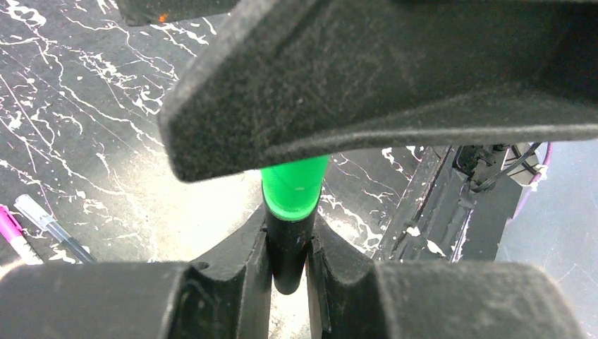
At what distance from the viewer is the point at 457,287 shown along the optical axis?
0.107 ft

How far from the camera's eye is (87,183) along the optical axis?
322 mm

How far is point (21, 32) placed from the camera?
1.194 feet

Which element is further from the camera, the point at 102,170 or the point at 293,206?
the point at 102,170

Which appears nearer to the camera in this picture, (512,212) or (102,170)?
(102,170)

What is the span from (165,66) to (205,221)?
213 mm

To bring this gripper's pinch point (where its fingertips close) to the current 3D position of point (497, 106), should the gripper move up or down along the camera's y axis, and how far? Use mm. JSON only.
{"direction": "up", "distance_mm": 30}

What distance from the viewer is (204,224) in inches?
13.28

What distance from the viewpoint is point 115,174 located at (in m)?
0.332

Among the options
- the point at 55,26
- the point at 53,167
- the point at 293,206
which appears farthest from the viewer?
the point at 55,26

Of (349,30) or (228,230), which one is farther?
(228,230)

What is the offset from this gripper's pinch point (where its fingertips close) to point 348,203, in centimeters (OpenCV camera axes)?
(7.2, 2.1, 24.0)

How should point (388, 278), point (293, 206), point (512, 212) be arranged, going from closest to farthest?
point (388, 278), point (293, 206), point (512, 212)

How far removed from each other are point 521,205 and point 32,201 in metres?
0.627

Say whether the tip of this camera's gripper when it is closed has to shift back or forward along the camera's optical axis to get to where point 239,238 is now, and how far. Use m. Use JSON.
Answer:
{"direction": "back", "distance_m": 0.051}

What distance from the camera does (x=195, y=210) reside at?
340 millimetres

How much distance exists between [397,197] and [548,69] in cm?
36.9

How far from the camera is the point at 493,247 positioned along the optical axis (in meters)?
0.418

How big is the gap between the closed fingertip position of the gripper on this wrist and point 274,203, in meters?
0.058

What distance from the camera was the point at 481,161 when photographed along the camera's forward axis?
46.0 centimetres

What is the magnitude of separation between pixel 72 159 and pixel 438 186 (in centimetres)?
46.3

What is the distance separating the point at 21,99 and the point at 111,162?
12.4 centimetres

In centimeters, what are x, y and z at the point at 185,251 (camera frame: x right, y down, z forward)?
(-11.4, 8.4, 32.2)

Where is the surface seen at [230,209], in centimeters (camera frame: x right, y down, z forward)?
(-7.2, 4.2, 35.0)

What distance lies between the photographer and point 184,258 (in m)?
0.320

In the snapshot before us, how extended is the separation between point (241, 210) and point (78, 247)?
165mm

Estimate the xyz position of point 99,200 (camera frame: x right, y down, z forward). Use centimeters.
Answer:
(-20.5, 3.0, 31.9)
